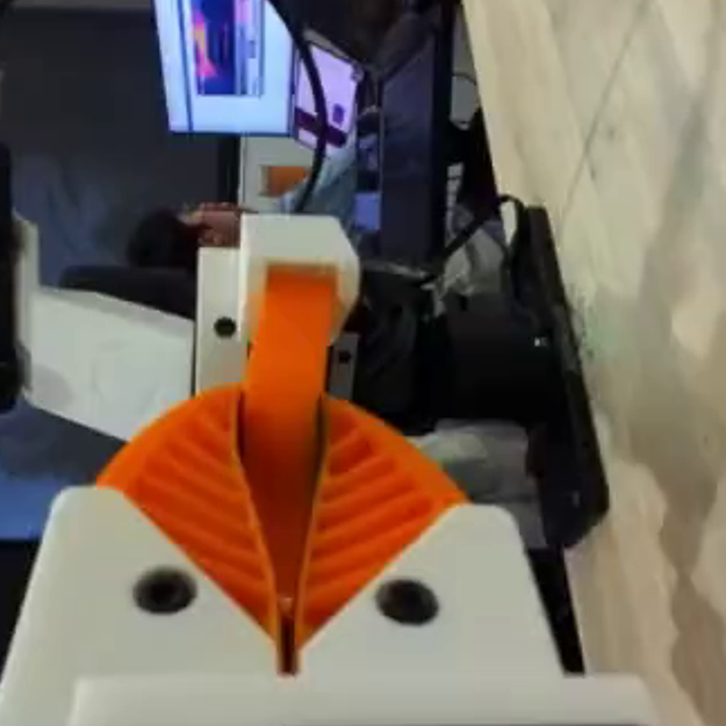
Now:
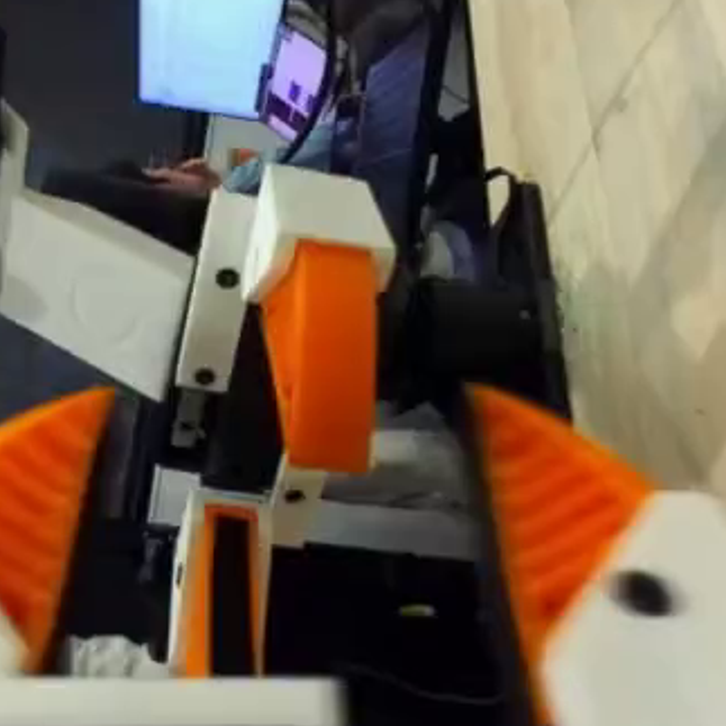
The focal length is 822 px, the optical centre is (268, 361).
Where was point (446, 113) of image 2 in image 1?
[461, 119]
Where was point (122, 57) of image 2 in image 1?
[148, 88]
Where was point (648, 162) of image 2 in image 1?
[637, 183]
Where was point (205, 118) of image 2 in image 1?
[237, 142]
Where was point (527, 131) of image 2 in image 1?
[528, 147]
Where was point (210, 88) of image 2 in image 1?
[237, 111]
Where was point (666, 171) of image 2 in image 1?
[654, 193]
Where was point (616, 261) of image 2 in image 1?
[619, 280]
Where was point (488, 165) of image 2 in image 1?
[498, 188]
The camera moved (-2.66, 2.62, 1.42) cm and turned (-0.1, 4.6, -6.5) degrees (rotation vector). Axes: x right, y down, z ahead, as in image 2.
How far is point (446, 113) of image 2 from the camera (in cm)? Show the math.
Match in image 1: (461, 119)
Lens distortion: small
With the camera's turn undone = (461, 119) rotated by (0.1, -4.6, 6.5) degrees = (418, 141)
Parallax in x = 418 - 446 = -28 px
Pixels from centre = 418 - 268 = 150 px
Depth = (focal length * move right - pixels from centre * move ahead) / parallax = (822 * (-2.66) - 150 * 1.42) / (-28) = (-2186.52 - 213) / (-28) = -2399.52 / (-28) = 85.7 cm
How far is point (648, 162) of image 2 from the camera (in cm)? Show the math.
Match in image 1: (637, 183)
Lens distortion: small
With the camera's turn undone = (637, 183) rotated by (0.1, -4.6, 6.5) degrees = (578, 225)
Parallax in x = 578 - 648 = -70 px
Pixels from centre = 578 - 268 = 310 px
Depth = (focal length * move right - pixels from centre * move ahead) / parallax = (822 * (-2.66) - 310 * 1.42) / (-70) = (-2186.52 - 440.2) / (-70) = -2626.72 / (-70) = 37.5 cm
